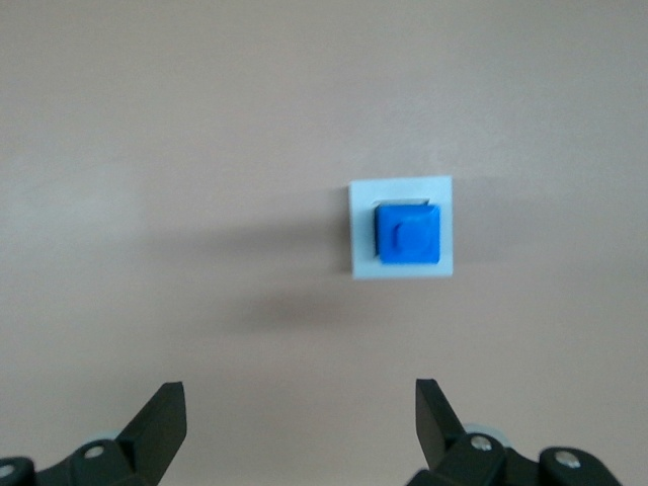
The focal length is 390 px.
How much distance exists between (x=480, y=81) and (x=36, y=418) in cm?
66.8

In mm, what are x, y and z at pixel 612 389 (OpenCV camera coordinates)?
(318, 163, 433)

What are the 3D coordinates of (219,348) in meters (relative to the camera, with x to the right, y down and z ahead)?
(-0.130, 0.125, 0.464)

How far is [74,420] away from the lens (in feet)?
1.608

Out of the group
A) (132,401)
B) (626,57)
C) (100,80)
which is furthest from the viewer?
(132,401)

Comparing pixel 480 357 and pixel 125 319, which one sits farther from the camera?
pixel 125 319

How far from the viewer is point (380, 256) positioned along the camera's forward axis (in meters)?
0.322

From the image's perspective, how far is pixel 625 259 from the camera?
41.6 centimetres

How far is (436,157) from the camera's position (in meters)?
0.420

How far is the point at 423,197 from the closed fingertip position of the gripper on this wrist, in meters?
0.238

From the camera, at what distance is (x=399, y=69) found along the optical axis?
413mm

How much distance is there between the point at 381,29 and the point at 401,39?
2.4 centimetres

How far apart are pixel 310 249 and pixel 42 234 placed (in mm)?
326

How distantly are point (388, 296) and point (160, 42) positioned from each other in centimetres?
38.0

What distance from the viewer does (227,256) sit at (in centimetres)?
45.0

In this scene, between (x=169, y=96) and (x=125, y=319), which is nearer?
(x=169, y=96)

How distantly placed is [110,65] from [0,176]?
0.627 ft

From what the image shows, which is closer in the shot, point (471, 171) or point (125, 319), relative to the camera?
point (471, 171)

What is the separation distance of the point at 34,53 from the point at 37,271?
0.835 feet

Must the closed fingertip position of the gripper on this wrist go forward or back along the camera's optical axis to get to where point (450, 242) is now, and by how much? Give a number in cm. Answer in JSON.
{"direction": "forward", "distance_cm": 20.0}

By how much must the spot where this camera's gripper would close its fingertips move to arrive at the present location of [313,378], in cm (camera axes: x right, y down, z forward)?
(-0.8, 10.5, 30.4)

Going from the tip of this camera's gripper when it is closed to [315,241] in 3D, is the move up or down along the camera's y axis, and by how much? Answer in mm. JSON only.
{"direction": "up", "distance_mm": 56}

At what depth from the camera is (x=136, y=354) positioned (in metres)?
0.473

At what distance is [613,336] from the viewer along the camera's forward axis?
426 millimetres

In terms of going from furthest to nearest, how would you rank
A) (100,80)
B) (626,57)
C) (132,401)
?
(132,401) → (100,80) → (626,57)

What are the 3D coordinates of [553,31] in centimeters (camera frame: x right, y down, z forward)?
(23.1, -21.8, 39.7)

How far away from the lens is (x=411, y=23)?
1.335 feet
